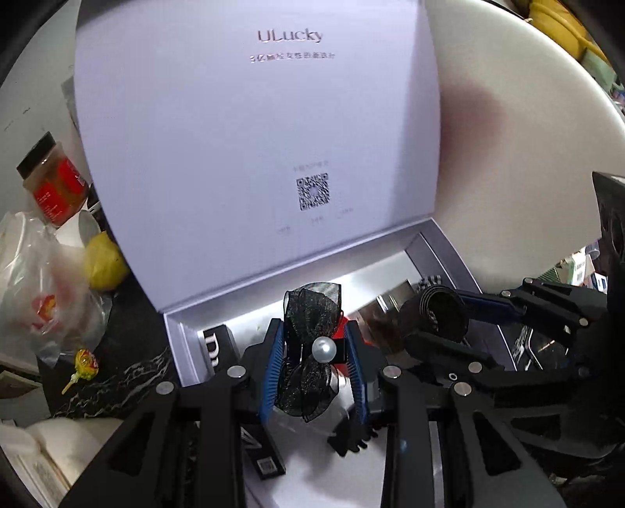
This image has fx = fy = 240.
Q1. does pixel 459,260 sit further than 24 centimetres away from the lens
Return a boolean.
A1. False

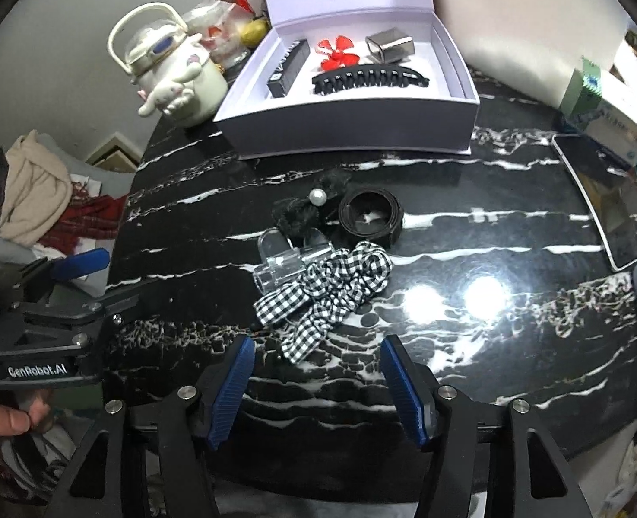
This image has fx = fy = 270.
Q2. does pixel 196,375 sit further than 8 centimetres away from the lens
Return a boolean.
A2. True

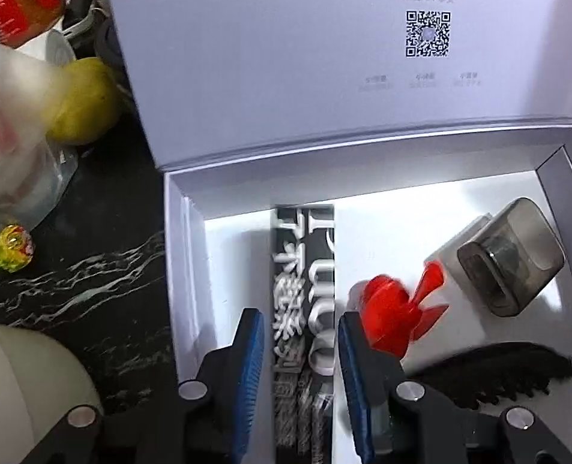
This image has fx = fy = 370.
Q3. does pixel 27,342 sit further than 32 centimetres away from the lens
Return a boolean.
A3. False

